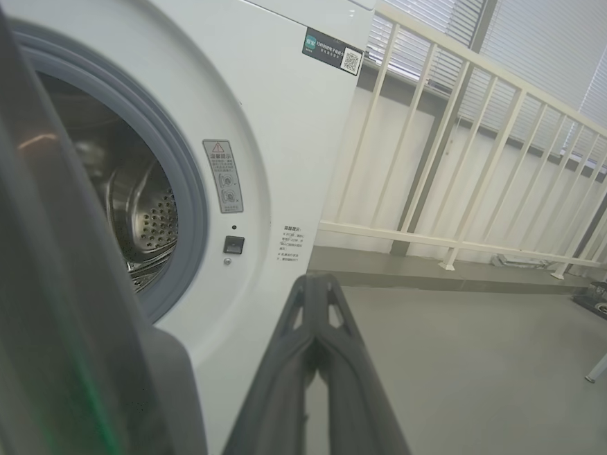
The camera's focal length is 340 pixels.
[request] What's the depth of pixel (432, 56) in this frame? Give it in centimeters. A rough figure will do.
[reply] roughly 113 cm
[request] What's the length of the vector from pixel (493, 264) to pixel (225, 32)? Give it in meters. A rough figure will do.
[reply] roughly 1.94 m
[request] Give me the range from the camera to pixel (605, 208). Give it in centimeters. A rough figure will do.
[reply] roughly 193 cm
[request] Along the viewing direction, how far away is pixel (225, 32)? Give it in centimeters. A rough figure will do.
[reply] roughly 29 cm
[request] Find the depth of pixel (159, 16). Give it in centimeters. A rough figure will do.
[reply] roughly 27 cm
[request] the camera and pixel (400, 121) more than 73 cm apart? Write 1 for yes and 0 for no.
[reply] 1
